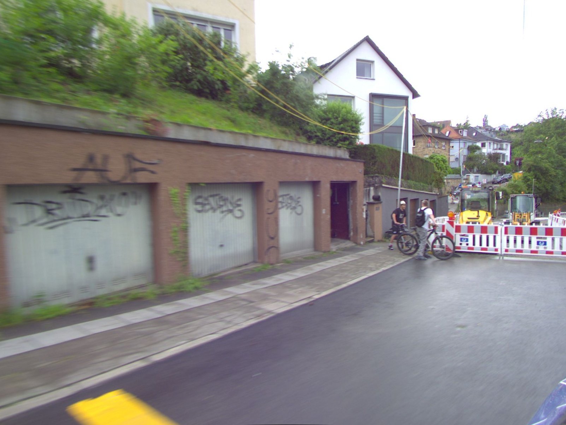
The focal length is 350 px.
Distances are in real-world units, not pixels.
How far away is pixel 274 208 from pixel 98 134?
452 cm

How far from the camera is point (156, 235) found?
6456 mm

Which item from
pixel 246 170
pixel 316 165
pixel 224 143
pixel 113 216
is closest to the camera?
pixel 113 216

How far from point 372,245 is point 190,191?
822 centimetres

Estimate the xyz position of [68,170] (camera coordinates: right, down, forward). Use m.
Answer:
(-3.05, -0.57, 5.05)

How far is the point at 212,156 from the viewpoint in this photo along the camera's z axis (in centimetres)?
720

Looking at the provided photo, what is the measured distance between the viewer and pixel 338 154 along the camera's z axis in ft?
42.1

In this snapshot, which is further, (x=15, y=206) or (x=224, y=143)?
(x=224, y=143)

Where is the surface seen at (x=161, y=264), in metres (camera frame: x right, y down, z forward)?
(-2.20, 0.90, 6.43)

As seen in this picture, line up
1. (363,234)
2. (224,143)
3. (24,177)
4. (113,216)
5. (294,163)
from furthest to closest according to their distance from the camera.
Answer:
(363,234) > (294,163) > (224,143) > (113,216) > (24,177)

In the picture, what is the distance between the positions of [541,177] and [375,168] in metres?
57.9

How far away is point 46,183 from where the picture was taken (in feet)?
16.7

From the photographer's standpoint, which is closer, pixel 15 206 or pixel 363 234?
pixel 15 206

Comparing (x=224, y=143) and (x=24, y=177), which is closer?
(x=24, y=177)

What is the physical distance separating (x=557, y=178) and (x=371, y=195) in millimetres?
61381

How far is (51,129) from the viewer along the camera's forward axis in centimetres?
485

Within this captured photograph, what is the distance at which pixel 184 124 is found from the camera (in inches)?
312

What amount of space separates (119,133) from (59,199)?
1280 millimetres

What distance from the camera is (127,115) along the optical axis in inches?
246

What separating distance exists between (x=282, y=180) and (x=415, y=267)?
13.6 ft

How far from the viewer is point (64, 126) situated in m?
5.45

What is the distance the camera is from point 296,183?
10.3 m

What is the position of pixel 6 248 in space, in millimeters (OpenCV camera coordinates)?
(-3511, 433, 4540)
